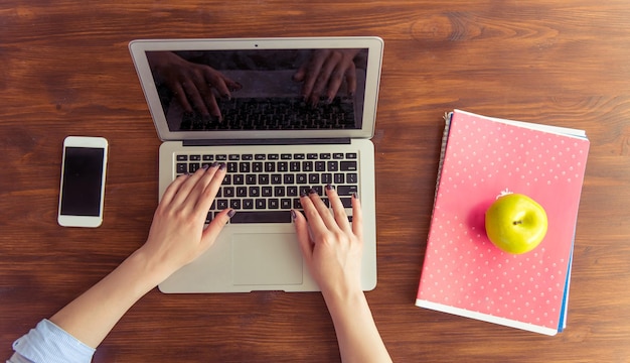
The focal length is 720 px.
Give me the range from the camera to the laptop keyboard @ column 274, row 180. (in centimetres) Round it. 106 centimetres
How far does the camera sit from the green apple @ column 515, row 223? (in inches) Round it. 39 inches
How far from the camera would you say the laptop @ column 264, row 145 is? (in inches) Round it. 42 inches
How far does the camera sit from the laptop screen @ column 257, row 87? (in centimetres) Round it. 98 centimetres
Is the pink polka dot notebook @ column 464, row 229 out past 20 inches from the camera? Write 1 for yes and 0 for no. 1
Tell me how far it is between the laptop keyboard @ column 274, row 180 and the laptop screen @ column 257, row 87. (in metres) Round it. 0.15 metres
